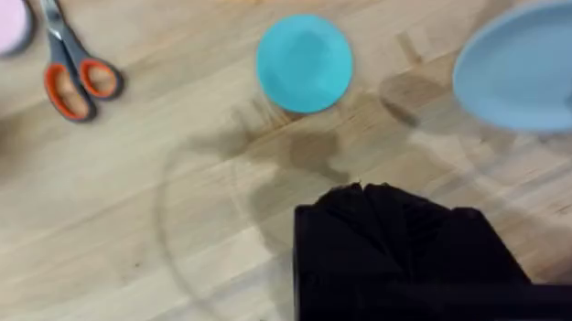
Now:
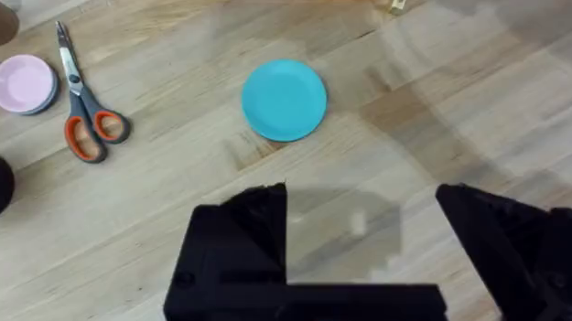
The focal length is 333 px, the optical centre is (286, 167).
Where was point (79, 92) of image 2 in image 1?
[60, 35]
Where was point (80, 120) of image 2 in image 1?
[62, 69]
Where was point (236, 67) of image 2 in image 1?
[251, 19]
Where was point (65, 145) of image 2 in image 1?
[45, 99]
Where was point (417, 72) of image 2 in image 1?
[452, 44]
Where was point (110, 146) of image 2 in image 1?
[100, 104]
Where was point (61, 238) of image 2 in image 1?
[45, 206]
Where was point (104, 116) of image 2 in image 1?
[92, 66]
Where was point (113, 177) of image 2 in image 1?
[104, 141]
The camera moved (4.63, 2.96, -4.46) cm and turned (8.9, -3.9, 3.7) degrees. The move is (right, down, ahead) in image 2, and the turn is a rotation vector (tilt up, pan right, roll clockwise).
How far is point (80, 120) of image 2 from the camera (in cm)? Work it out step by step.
In image 1: (62, 69)
Lens distortion: small
With the camera's turn undone = (62, 69) rotated by (-8.9, 3.9, -3.7) degrees = (95, 139)
Shift in y = 139 - 120 = 19 px
Pixels from centre = 139 - 167 = -28 px
Depth = (focal length * move down - pixels from centre * move ahead) / shift = (333 * 2.96 - (-28) * (-4.46)) / 19 = (985.68 - 124.88) / 19 = 860.8 / 19 = 45.3 cm
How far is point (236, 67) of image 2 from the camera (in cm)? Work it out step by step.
In image 1: (251, 19)
Lens distortion: small
With the camera's turn undone = (251, 19) rotated by (-8.9, 3.9, -3.7) degrees = (268, 80)
Shift in x = 268 - 236 = 32 px
Pixels from centre = 268 - 286 = -18 px
Depth = (focal length * move right - pixels from centre * move ahead) / shift = (333 * 4.63 - (-18) * (-4.46)) / 32 = (1541.79 - 80.28) / 32 = 1461.51 / 32 = 45.7 cm
